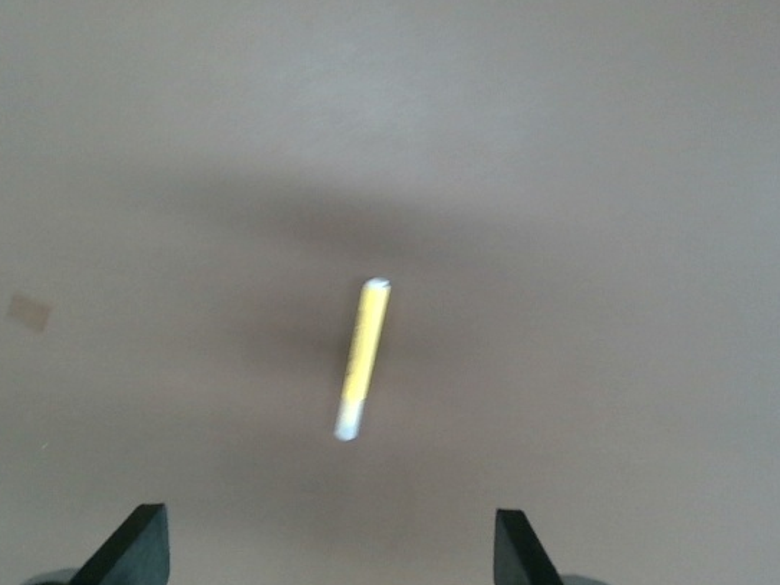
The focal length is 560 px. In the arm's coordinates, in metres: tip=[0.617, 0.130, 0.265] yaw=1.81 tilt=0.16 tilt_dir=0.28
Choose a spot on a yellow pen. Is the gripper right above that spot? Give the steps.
Yellow pen: pixel (374, 298)
Going straight down, the gripper lands at: (352, 296)
Offset right in the picture ≈ 0.017 m
Offset up in the picture ≈ 0.000 m
Picture right, in the arm's axes = (cos(yaw), sin(yaw)) = (cos(1.81), sin(1.81)) = (-0.237, 0.972)
Picture up, in the arm's axes = (-sin(yaw), cos(yaw)) = (-0.972, -0.237)
Move = offset right · picture right + offset up · picture up = 0.017 · (-0.237, 0.972) + 0.000 · (-0.972, -0.237) = (-0.004, 0.017) m
Target = tip + move = (0.617, 0.130) + (-0.004, 0.017) = (0.613, 0.147) m
Distance to move = √((-0.004)² + 0.017²) = 0.017 m
Lined up (within 0.02 m)? 0.017 < 0.02, so yes
